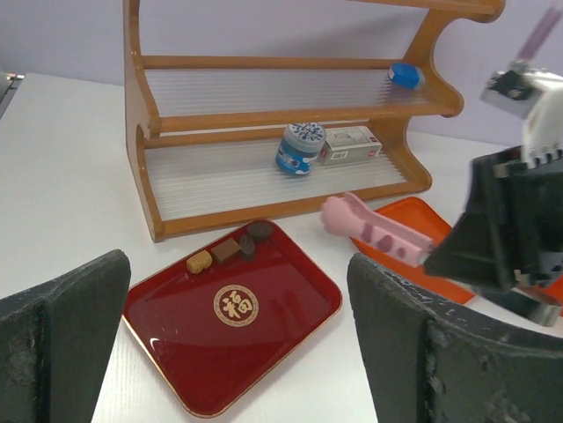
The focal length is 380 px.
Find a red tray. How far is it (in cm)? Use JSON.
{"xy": [213, 354], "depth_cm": 42.0}
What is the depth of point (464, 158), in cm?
80.5
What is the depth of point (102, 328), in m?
0.122
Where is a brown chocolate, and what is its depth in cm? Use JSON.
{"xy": [226, 248], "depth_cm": 50.1}
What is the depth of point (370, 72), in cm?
62.1
